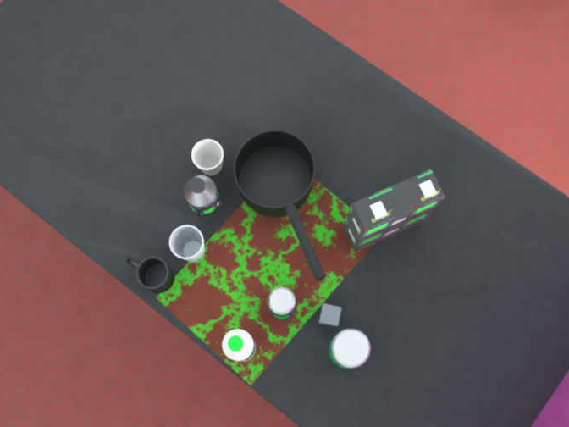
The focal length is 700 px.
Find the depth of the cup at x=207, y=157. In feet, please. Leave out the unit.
5.1

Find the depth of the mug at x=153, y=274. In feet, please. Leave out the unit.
4.9

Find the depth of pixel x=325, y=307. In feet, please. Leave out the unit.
4.7

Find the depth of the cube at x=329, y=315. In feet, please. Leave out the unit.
4.7

